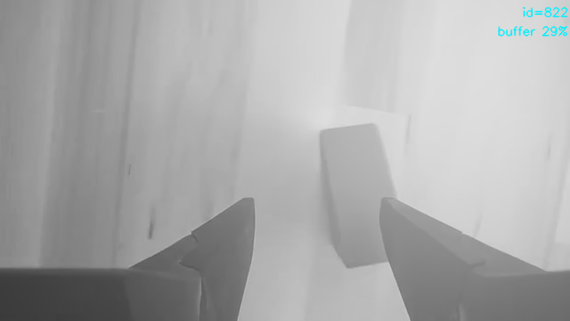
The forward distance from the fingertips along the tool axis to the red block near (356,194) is 2.6 centimeters.
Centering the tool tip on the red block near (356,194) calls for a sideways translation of 2.1 centimeters right.
